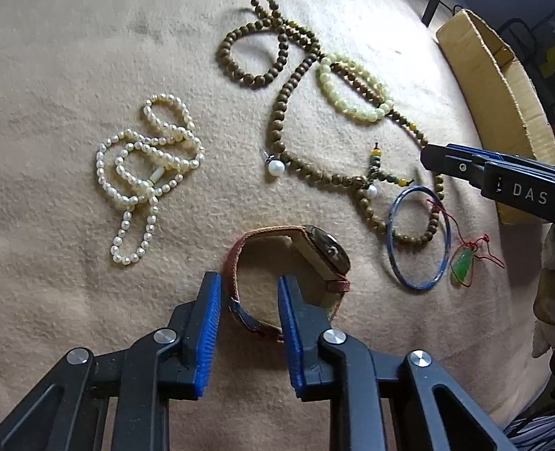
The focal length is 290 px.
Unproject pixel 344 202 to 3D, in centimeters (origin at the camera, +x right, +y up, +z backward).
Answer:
(4.0, 1.3, -16.6)

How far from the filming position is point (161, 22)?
15.1cm

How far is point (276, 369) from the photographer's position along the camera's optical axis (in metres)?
0.14

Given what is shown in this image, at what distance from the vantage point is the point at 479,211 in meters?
0.22

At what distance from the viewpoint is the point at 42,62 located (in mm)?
116

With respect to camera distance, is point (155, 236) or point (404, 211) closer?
point (155, 236)

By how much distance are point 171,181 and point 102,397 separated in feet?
0.33

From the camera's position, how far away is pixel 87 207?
11.8 centimetres

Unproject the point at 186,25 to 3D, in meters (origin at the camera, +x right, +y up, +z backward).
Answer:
(-0.059, 0.138, -0.157)

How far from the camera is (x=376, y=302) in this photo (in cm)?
16.1

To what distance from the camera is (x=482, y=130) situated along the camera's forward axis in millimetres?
241

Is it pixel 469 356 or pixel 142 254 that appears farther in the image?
pixel 469 356

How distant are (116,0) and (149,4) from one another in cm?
2.9

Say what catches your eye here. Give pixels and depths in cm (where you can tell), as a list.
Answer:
- wristwatch (293, 269)
- tan blanket (12, 101): 10.6 cm
- pearl necklace (148, 176)

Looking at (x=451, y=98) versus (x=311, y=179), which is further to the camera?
(x=451, y=98)

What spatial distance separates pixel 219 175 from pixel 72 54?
131 millimetres

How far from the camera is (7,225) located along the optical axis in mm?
99

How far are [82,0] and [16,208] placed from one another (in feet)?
0.56
